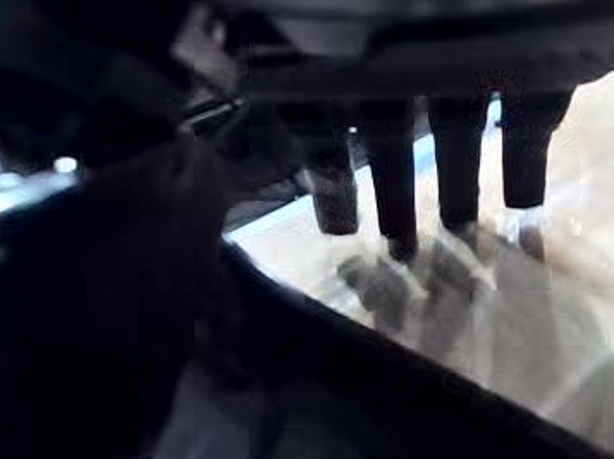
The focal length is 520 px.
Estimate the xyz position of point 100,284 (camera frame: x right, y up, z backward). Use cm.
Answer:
(-2.2, -0.6, -6.1)

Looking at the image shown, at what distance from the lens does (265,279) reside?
138mm

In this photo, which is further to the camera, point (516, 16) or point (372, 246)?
point (372, 246)

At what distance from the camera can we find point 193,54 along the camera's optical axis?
0.208ft

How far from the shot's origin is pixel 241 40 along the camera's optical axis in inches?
2.46

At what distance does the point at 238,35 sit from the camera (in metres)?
0.061

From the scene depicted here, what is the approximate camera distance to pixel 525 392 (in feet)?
0.406

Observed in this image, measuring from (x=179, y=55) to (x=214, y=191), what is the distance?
0.057 feet

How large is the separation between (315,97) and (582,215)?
0.130 metres

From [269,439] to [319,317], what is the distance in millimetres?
26

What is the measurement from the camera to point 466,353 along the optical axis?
136 millimetres

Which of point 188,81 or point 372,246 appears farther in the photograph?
point 372,246

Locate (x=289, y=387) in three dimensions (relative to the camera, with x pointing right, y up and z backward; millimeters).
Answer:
(-3, -34, -113)

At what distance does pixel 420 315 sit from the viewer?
142 millimetres

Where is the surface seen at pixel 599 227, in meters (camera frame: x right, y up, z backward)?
(0.094, 0.000, -0.160)

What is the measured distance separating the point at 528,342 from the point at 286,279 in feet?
0.244

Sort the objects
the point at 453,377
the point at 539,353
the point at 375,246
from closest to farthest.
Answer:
the point at 453,377 → the point at 539,353 → the point at 375,246

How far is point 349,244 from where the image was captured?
16.7 cm

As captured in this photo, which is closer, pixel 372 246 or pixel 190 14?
pixel 190 14

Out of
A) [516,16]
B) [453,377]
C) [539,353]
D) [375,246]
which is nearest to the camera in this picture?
[516,16]

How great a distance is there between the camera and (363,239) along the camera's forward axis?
166mm

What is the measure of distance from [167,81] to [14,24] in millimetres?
16
